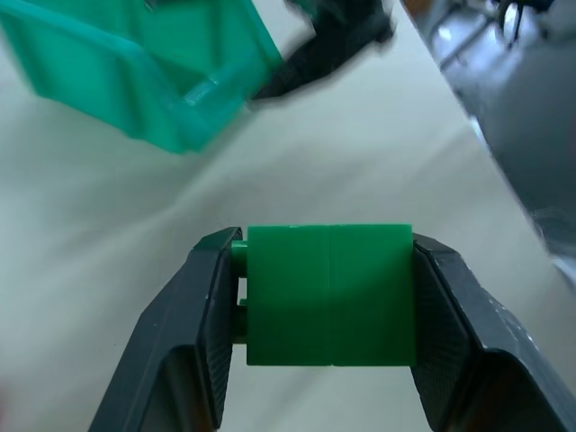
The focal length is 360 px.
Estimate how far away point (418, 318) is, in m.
0.080
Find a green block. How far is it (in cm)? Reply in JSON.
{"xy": [330, 292], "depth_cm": 8.4}
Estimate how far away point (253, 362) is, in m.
0.083
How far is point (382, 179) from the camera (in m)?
0.298
